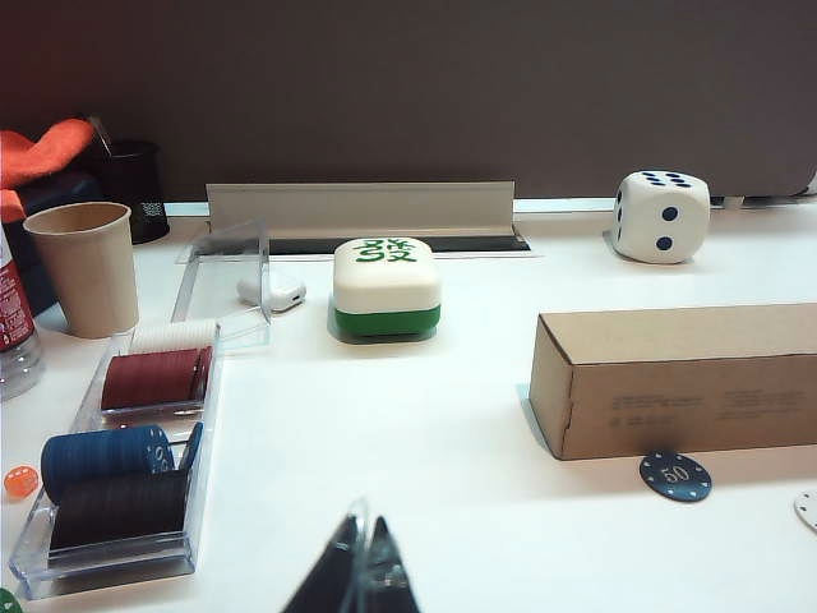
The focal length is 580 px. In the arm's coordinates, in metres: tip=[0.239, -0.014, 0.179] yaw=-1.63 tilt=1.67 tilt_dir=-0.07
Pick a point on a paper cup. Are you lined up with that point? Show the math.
Paper cup: at (81, 239)
Where the gripper would land, going straight down: below the image
Offset right in the image ≈ -0.243 m
Offset up in the image ≈ 0.340 m
Image right, in the arm's axes = (cos(yaw), sin(yaw)) = (cos(-1.63), sin(-1.63)) = (-0.059, -0.998)
Image up, in the arm's axes = (-sin(yaw), cos(yaw)) = (0.998, -0.059)
Move = offset right × image right + offset up × image up = -0.243 × (-0.059, -0.998) + 0.340 × (0.998, -0.059) = (0.354, 0.222) m
New position = tip + move = (0.239, -0.014) + (0.354, 0.222) = (0.593, 0.208) m
Length of the move = √(0.354² + 0.222²) = 0.418 m
Lined up (within 0.02 m)? 0.418 ≥ 0.02, so no
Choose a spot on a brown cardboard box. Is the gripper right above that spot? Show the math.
Brown cardboard box: at (719, 377)
Where the gripper would land, going straight down: below the image
Offset right in the image ≈ 0.176 m
Offset up in the image ≈ 0.219 m
Image right, in the arm's axes = (cos(yaw), sin(yaw)) = (cos(-1.63), sin(-1.63)) = (-0.059, -0.998)
Image up, in the arm's axes = (-sin(yaw), cos(yaw)) = (0.998, -0.059)
Move = offset right × image right + offset up × image up = 0.176 × (-0.059, -0.998) + 0.219 × (0.998, -0.059) = (0.208, -0.189) m
New position = tip + move = (0.239, -0.014) + (0.208, -0.189) = (0.447, -0.203) m
Length of the move = √(0.208² + (-0.189)²) = 0.281 m
Lined up (within 0.02 m)? 0.281 ≥ 0.02, so no
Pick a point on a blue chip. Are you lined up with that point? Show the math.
Blue chip: at (670, 473)
Where the gripper would land, going straight down: below the image
Offset right in the image ≈ 0.148 m
Offset up in the image ≈ 0.199 m
Image right, in the arm's axes = (cos(yaw), sin(yaw)) = (cos(-1.63), sin(-1.63)) = (-0.059, -0.998)
Image up, in the arm's axes = (-sin(yaw), cos(yaw)) = (0.998, -0.059)
Move = offset right × image right + offset up × image up = 0.148 × (-0.059, -0.998) + 0.199 × (0.998, -0.059) = (0.190, -0.159) m
New position = tip + move = (0.239, -0.014) + (0.190, -0.159) = (0.429, -0.173) m
Length of the move = √(0.190² + (-0.159)²) = 0.248 m
Lined up (within 0.02 m)? 0.248 ≥ 0.02, so no
